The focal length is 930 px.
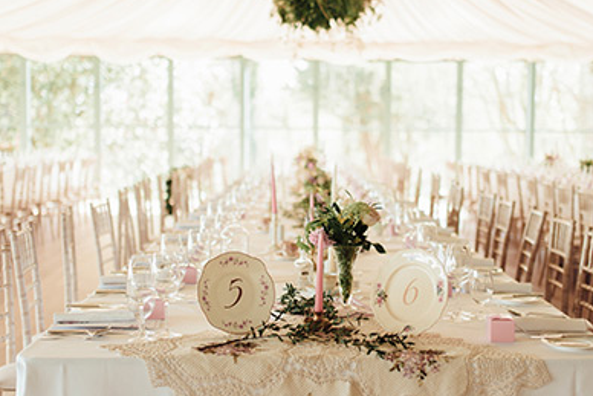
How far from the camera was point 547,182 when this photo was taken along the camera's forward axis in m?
9.61

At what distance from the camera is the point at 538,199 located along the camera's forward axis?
9.24 metres

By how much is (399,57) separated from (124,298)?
389 inches

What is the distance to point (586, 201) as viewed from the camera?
7.63 m

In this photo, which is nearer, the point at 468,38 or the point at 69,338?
the point at 69,338

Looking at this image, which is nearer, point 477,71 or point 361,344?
point 361,344

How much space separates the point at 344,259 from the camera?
3159 millimetres

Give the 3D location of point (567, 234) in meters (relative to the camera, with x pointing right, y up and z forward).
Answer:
(1.47, -0.20, 5.00)

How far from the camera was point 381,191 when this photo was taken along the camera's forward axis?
7.39m

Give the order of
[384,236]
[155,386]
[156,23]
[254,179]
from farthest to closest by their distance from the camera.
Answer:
[156,23], [254,179], [384,236], [155,386]

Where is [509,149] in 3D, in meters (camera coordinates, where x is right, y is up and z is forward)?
(3.54, 0.81, 15.39)

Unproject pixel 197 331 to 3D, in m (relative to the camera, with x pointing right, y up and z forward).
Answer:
(-0.32, -0.43, 3.03)

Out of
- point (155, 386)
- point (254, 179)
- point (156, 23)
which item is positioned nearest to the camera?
point (155, 386)

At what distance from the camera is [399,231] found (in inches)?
214

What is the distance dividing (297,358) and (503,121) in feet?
43.4

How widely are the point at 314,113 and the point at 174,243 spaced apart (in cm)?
1125

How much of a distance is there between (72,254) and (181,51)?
828cm

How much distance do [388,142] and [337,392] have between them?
12.8 m

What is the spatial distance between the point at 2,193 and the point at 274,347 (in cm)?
735

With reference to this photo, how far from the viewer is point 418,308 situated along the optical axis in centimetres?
290

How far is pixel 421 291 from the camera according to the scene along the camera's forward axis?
2899mm

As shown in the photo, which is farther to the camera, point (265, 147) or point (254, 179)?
point (265, 147)

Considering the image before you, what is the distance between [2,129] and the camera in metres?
15.0
